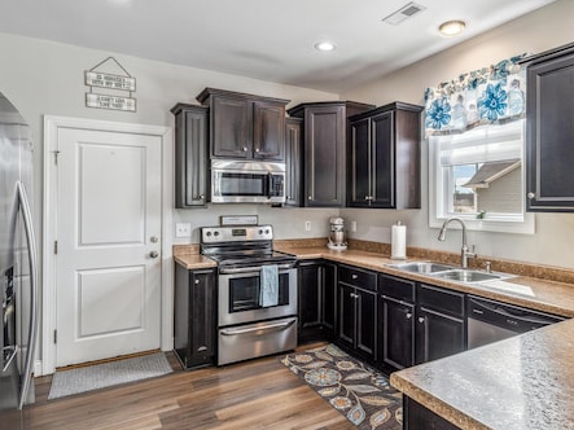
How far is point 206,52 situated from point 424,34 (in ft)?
6.24

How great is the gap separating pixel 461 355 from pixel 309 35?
2678 mm

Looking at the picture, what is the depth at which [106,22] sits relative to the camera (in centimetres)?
301

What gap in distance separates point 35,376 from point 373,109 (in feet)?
12.1

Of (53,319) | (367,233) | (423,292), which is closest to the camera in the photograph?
(423,292)

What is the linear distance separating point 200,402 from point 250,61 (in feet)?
9.58

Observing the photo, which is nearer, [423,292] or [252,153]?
[423,292]

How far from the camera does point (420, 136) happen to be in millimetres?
3476

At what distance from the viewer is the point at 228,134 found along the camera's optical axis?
12.0 feet

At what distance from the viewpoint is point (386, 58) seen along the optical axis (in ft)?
11.5

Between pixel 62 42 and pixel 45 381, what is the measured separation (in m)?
2.78

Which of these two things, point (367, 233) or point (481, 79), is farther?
point (367, 233)

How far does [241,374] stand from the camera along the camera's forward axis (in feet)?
10.7

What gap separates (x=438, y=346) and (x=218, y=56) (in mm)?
3064

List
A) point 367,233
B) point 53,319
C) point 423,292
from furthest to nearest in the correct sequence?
point 367,233
point 53,319
point 423,292

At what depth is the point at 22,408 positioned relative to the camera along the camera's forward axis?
188 cm

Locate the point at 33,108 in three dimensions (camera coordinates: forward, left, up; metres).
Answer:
(3.41, 2.08, 0.89)

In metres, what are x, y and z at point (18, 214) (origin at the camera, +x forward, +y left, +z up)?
(1.76, 1.12, 0.01)

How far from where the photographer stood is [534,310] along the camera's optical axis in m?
1.94

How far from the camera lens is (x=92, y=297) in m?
3.63

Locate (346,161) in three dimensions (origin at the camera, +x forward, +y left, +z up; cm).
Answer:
(398, -64, 57)

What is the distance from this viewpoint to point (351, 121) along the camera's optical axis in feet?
12.9
